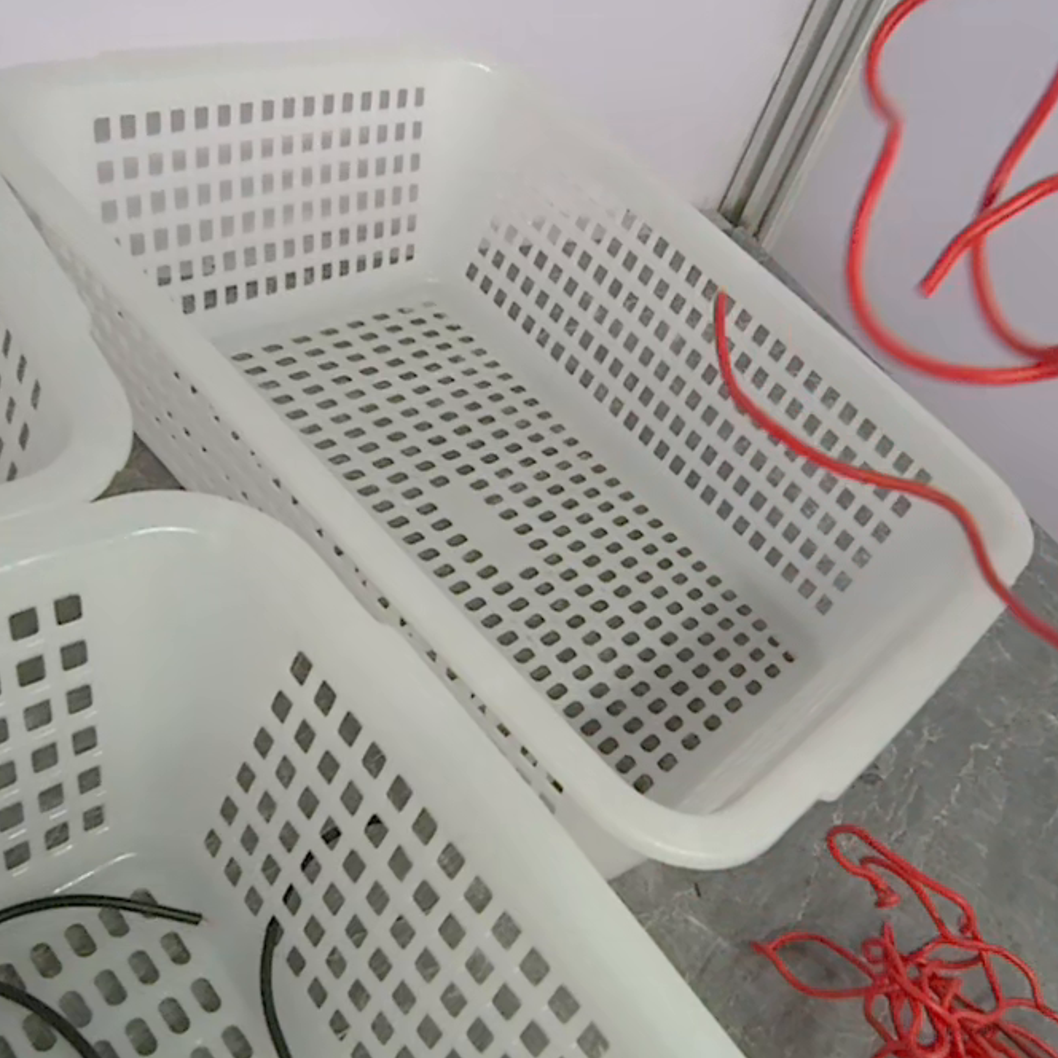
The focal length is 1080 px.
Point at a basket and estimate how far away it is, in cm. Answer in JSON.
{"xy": [397, 287], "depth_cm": 53.3}
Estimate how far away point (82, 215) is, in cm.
33.1
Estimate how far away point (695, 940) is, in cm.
37.8
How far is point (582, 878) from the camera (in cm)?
24.9
